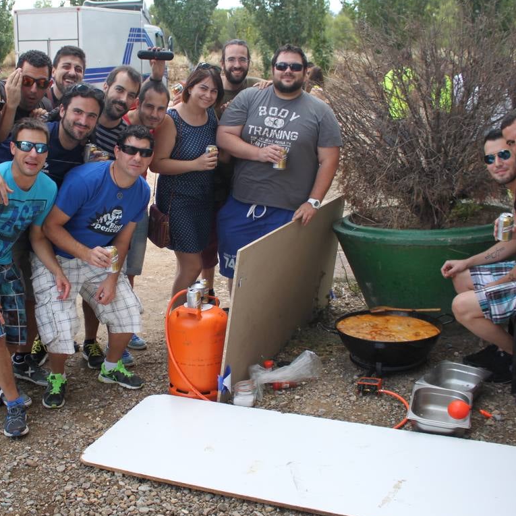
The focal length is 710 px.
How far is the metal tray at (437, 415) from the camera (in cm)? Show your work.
Edge pixels: (407, 412), (470, 412)
Actual span: about 33.2 cm
Apparent span = 470 - 407 = 63 px
Depth = focal length * actual span / apparent span = 710 * 33.2 / 63 = 374.2 cm
